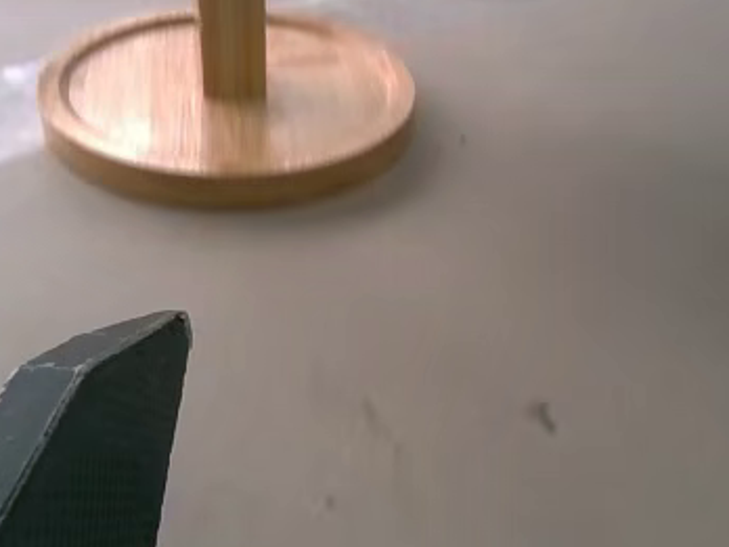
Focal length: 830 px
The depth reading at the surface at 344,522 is 15.5 cm.
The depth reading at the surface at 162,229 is 22.7 cm.
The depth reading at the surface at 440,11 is 37.0 cm.
